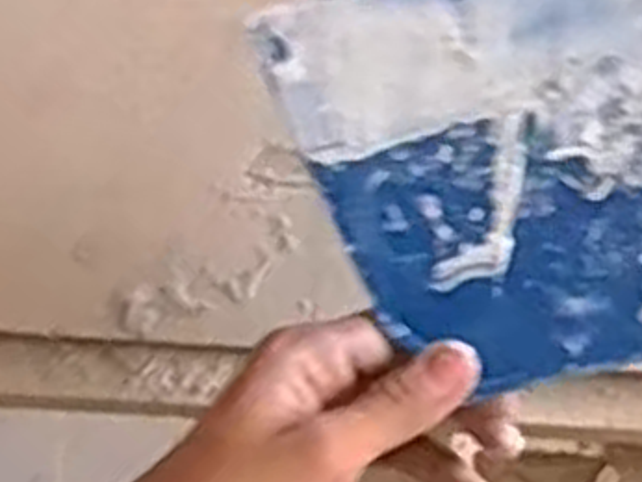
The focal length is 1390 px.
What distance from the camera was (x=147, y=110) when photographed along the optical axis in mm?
564

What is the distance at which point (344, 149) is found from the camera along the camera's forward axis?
47.4 centimetres

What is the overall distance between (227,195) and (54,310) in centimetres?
8.2

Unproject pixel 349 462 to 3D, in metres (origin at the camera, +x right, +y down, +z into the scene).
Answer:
(0.009, 0.070, 0.440)

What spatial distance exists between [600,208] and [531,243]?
2.6 centimetres

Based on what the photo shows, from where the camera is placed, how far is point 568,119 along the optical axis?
1.518 feet

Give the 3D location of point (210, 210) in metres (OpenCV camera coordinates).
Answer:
(-0.044, -0.012, 0.554)

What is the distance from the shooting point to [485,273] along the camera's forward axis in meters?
0.465

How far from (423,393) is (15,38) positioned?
0.242m

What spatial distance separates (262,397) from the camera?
0.450 metres

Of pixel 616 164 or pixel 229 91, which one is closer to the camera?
pixel 616 164

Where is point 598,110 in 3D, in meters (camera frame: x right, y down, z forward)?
(0.094, -0.044, 0.462)

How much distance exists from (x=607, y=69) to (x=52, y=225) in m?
0.233

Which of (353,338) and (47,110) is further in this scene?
(47,110)

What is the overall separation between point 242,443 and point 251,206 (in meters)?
0.140

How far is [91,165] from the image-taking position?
1.850 ft

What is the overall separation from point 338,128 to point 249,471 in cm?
12.1

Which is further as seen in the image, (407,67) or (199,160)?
(199,160)

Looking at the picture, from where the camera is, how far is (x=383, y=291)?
471 mm

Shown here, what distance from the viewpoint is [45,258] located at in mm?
560

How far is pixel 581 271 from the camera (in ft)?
1.510
